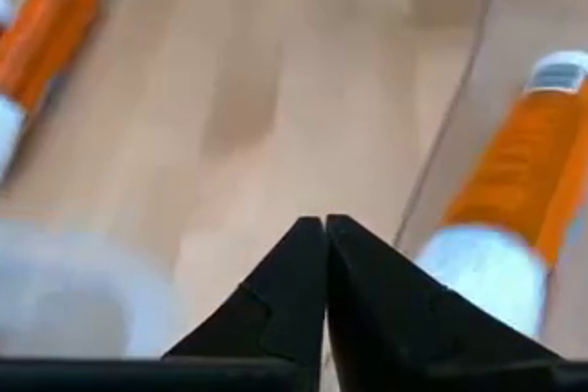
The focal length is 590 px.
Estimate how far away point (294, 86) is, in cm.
41.1
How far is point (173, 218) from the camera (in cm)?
36.3
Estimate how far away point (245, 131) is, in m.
0.394
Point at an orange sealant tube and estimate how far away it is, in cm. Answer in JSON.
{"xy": [490, 254], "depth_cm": 20.5}
